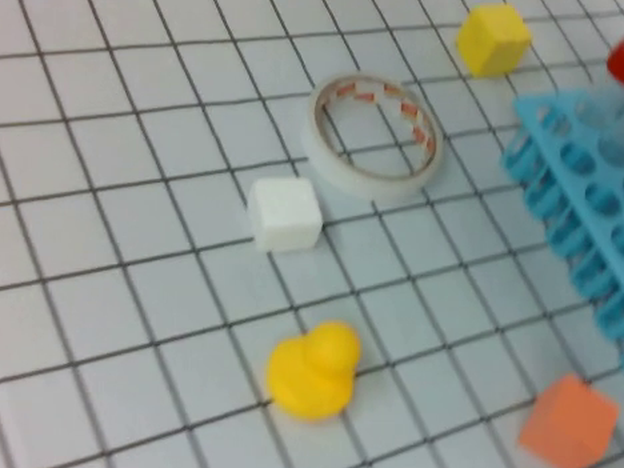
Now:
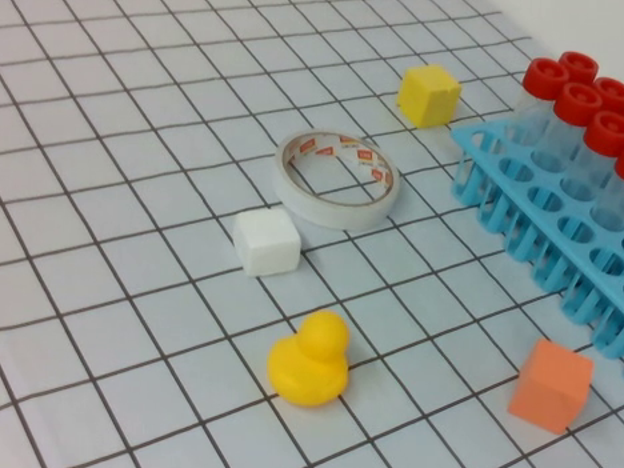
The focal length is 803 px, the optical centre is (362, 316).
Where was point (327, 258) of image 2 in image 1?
[348, 235]
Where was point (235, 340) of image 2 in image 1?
[235, 330]
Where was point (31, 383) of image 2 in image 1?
[4, 363]
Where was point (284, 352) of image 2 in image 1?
[287, 358]
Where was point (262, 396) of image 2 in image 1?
[256, 401]
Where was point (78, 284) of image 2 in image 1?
[67, 242]
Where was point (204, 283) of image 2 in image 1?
[209, 254]
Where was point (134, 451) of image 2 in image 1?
[111, 456]
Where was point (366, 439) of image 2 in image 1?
[362, 461]
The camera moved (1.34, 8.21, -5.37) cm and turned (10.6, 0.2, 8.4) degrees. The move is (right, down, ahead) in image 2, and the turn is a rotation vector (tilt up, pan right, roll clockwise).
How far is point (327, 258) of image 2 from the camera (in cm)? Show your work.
In image 1: (348, 235)
Lens distortion: small
Without the rotation = (348, 235) rotated by (-10.6, -0.2, -8.4) degrees = (344, 387)
Parallax in y = 387 - 258 = 129 px
Pixels from centre = 387 - 316 = 71 px
Depth = (focal length * move down - pixels from centre * move ahead) / parallax = (803 * 8.21 - 71 * (-5.37)) / 129 = (6592.63 - (-381.27)) / 129 = 6973.9 / 129 = 54.1 cm
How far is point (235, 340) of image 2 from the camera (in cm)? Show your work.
In image 1: (235, 330)
Lens distortion: small
Without the rotation = (235, 330) rotated by (-10.6, -0.2, -8.4) degrees = (244, 500)
Parallax in y = 500 - 340 = 160 px
Pixels from centre = 500 - 316 = 184 px
Depth = (focal length * move down - pixels from centre * move ahead) / parallax = (803 * 8.21 - 184 * (-5.37)) / 160 = (6592.63 - (-988.08)) / 160 = 7580.71 / 160 = 47.4 cm
